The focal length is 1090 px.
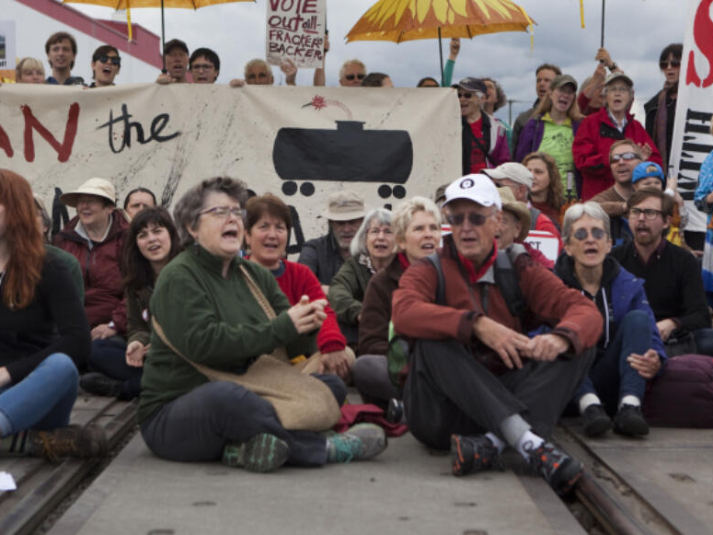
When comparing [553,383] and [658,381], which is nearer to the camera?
[553,383]

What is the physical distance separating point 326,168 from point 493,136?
4.65ft

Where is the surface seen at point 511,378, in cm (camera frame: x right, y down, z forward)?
(66, 47, 464)

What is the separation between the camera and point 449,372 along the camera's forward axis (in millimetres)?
4457

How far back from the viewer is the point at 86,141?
8.81 m

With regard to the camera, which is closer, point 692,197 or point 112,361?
point 112,361

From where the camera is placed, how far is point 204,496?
12.9 feet

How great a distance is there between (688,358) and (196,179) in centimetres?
466

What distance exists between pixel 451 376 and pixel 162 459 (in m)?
1.26

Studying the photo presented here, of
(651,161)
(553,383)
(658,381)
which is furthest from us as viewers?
(651,161)

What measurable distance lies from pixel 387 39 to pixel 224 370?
5523 mm

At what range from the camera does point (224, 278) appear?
460 cm

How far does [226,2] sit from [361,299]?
3937mm

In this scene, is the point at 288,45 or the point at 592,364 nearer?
the point at 592,364

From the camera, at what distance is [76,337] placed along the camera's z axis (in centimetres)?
468

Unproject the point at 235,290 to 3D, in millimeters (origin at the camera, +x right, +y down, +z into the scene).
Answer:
(-507, 96, 4598)

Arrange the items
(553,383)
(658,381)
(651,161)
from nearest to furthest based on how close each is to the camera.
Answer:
(553,383) < (658,381) < (651,161)

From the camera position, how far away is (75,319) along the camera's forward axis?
185 inches

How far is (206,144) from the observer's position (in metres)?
8.81

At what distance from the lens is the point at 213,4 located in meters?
9.45

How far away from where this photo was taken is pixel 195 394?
14.3ft

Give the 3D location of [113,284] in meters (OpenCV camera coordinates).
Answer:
(-1.52, 0.11, 6.82)

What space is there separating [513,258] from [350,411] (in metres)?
1.04
